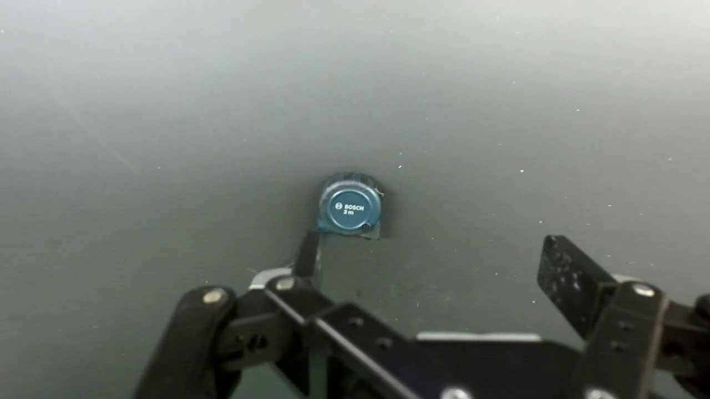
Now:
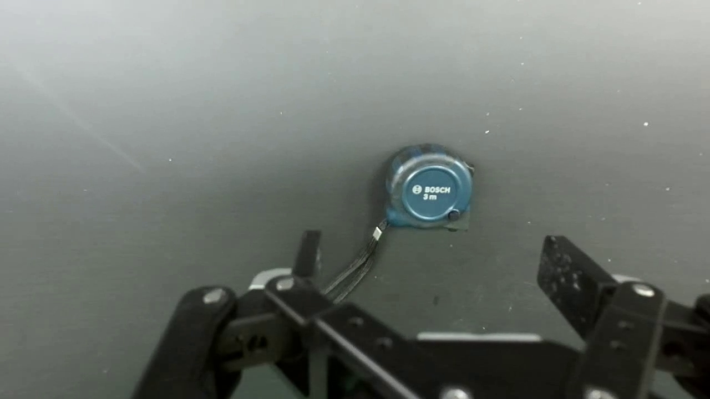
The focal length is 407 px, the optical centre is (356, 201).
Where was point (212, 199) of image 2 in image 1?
[186, 201]
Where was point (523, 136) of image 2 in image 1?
[426, 171]
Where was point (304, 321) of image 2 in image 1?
on the gripper
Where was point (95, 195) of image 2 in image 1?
[97, 192]
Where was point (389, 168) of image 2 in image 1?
[320, 188]
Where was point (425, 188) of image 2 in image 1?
[344, 205]
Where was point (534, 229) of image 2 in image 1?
[436, 240]
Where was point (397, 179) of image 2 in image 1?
[324, 197]
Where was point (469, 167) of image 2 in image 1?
[379, 192]
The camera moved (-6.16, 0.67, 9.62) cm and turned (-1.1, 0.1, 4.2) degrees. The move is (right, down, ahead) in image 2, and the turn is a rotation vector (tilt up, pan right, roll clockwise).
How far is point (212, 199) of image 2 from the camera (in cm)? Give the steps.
Match in image 1: (186, 201)
Lens distortion: small
With the camera's turn undone = (186, 201) rotated by (1.1, -0.1, -4.2) degrees = (185, 206)
Disparity in x = 185 − 212 = -27 px
Pixels from centre = 185 − 356 = -171 px
Depth = (focal length × move right − pixels from centre × move ahead) ÷ disparity = (407 × (-6.16) − (-171) × 9.62) ÷ (-27) = (-2507.12 − (-1645.02)) ÷ (-27) = -862.1 ÷ (-27) = 31.9 cm
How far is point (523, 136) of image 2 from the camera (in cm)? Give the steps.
Match in image 1: (426, 171)
Lens distortion: small
With the camera's turn undone = (426, 171) rotated by (1.1, -0.1, -4.2) degrees = (423, 158)
Disparity in x = 423 − 523 = -100 px
Pixels from centre = 423 − 356 = 67 px
Depth = (focal length × move right − pixels from centre × move ahead) ÷ disparity = (407 × (-6.16) − 67 × 9.62) ÷ (-100) = (-2507.12 − 644.54) ÷ (-100) = -3151.66 ÷ (-100) = 31.5 cm
